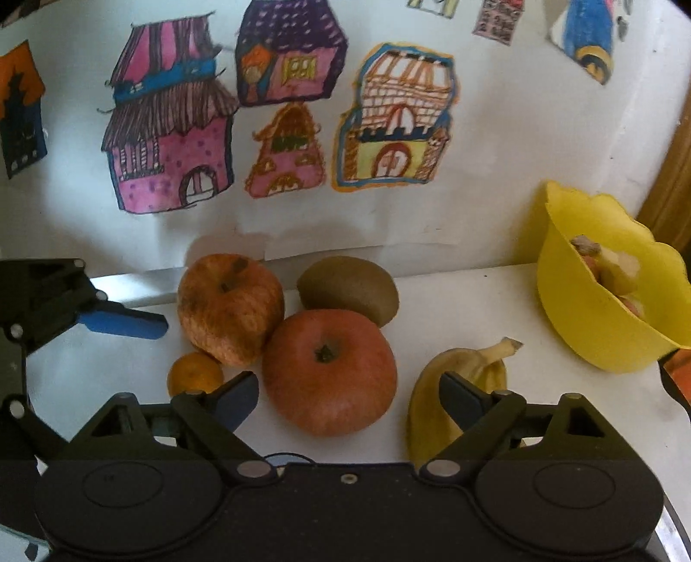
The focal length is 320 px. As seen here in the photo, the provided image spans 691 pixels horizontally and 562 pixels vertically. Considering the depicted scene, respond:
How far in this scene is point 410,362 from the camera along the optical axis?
21.8cm

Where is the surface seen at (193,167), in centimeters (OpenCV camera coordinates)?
(-8.7, -7.3, 15.6)

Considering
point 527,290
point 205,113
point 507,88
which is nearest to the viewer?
point 205,113

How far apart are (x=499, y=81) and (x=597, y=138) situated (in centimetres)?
18.8

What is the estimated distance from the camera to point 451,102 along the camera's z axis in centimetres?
18.2

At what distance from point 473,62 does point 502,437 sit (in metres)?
0.220

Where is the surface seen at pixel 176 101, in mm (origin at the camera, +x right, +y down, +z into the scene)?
(-90, -102, 127)

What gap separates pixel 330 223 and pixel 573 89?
262 mm

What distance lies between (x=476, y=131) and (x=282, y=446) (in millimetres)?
248

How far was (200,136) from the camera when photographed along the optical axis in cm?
14.6

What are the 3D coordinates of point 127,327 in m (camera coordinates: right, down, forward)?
(-0.128, 0.017, 0.155)

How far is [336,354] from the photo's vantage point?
0.151m

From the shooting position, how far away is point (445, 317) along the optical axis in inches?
10.09

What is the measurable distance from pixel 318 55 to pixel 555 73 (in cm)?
20.5

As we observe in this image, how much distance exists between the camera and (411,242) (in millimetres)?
267

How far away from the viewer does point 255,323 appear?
0.530 feet

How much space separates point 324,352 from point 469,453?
0.098 m

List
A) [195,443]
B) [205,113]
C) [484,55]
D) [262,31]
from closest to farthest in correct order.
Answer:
1. [195,443]
2. [262,31]
3. [205,113]
4. [484,55]

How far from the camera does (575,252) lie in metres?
0.189

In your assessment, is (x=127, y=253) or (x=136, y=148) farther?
(x=127, y=253)

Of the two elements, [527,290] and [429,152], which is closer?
[429,152]

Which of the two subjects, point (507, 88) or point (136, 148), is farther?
point (507, 88)

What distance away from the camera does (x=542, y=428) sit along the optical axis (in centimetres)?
7.2
